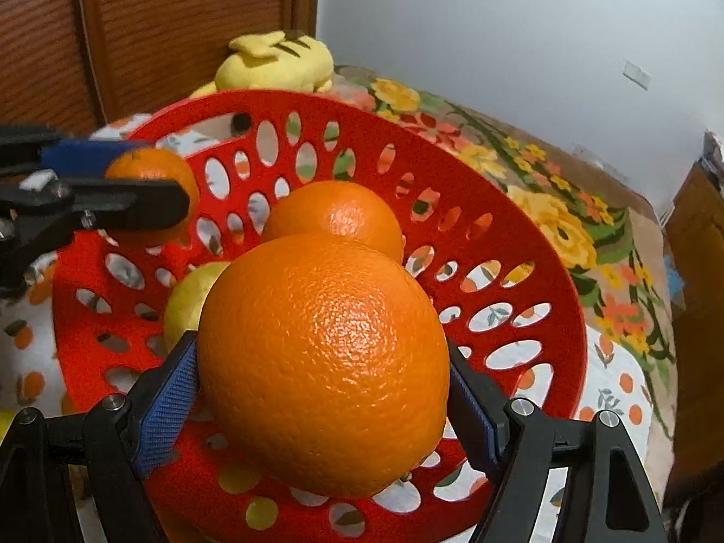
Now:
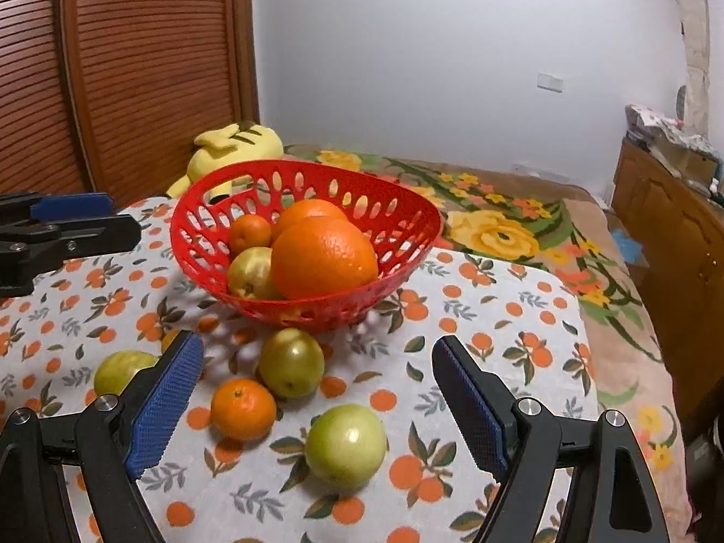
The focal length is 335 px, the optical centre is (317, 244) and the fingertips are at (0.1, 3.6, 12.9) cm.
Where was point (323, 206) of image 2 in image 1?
[359, 203]
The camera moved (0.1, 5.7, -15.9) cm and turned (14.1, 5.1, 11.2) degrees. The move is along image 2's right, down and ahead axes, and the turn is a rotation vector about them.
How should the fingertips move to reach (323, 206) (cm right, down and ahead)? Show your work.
Same point in image 1: (359, 203)
Lens distortion: small
With the camera's turn undone = (359, 203) rotated by (-14.1, -5.1, -11.2) degrees = (328, 281)
Shift in y = 281 - 206 = 75 px
Pixels from centre = 281 - 244 = 37 px
Depth = (focal length * move down - pixels from centre * move ahead) / shift = (335 * 5.7 - 37 * (-15.9)) / 75 = (1909.5 - (-588.3)) / 75 = 2497.8 / 75 = 33.3 cm
Right of the camera = (x - centre x) * depth / focal length = (323 - 317) * 33.3 / 335 = 0.6 cm
Down from the camera = (y - centre y) * depth / focal length = (206 - 244) * 33.3 / 335 = -3.8 cm
Offset = (right, down, depth) - fingertips = (0.6, -3.8, 33.3) - (0.1, 3.6, 12.9) = (0.5, -7.4, 20.4) cm
Between the fingers? no
